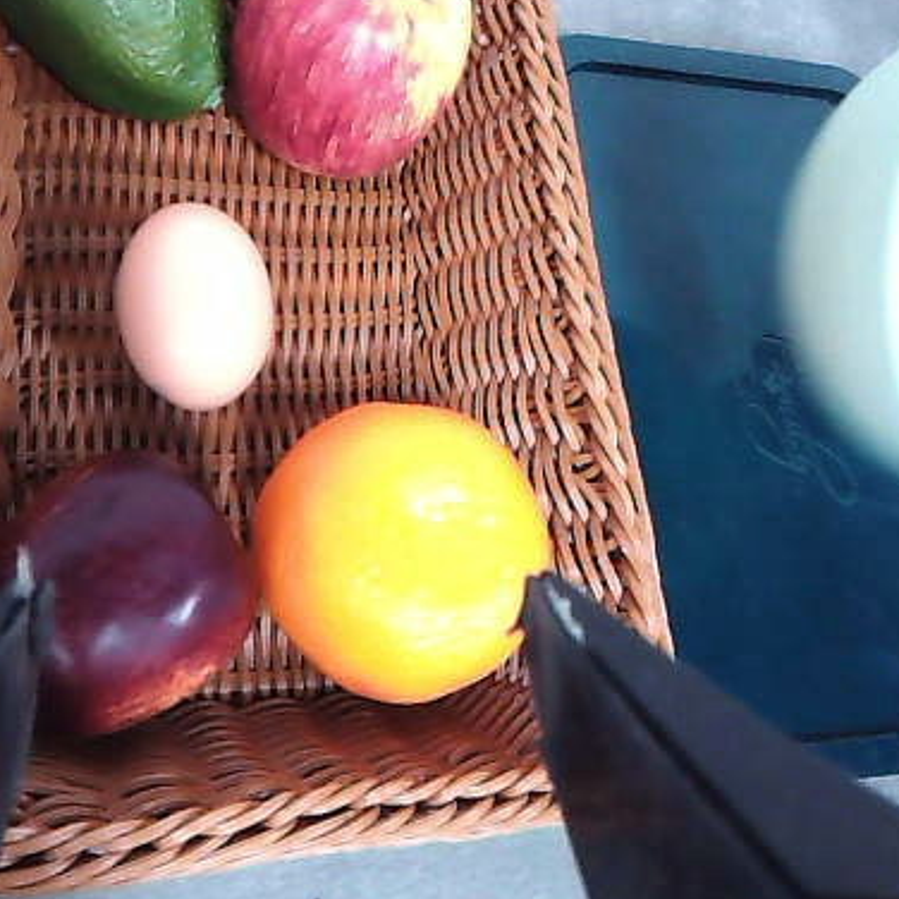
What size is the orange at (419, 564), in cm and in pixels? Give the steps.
True size ≈ 7.5 cm
Edge pixels: (297, 443), (509, 654)
Size in pixels = sqrt((509 - 297)^2 + (654 - 443)^2) = 299 px
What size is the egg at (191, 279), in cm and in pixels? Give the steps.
True size ≈ 5.9 cm
Edge pixels: (184, 203), (204, 410)
Size in pixels = sqrt((204 - 184)^2 + (410 - 203)^2) = 208 px
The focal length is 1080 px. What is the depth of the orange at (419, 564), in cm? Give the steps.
Depth = focal length * true size / size in pixels = 1080 * 7.5 / 299 = 27.1 cm
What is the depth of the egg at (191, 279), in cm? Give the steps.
Depth = focal length * true size / size in pixels = 1080 * 5.9 / 208 = 30.6 cm
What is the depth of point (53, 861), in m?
0.224
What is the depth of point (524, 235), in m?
0.328
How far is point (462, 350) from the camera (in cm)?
34.0
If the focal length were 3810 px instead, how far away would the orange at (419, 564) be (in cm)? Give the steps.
Depth = focal length * true size / size in pixels = 3810 * 7.5 / 299 = 95.6 cm
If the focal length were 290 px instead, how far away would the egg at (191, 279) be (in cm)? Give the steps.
Depth = focal length * true size / size in pixels = 290 * 5.9 / 208 = 8.2 cm
